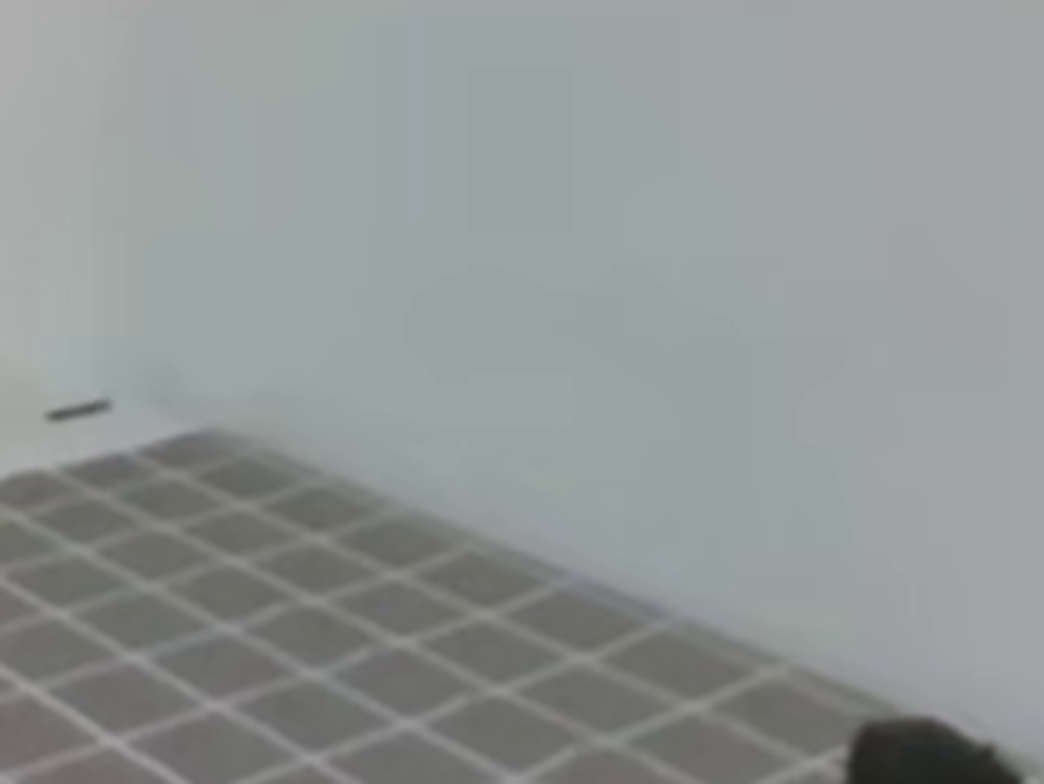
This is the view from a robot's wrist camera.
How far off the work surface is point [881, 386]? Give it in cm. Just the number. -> 10.2
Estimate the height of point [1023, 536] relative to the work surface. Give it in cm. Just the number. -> 6.8
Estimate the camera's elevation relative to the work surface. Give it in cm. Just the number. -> 27.3
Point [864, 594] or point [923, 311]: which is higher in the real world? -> point [923, 311]
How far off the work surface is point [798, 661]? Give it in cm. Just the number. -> 0.0
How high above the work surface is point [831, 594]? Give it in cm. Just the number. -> 2.8
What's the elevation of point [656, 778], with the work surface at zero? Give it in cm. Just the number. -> 0.0
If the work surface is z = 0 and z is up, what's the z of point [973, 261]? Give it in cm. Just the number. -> 14.6
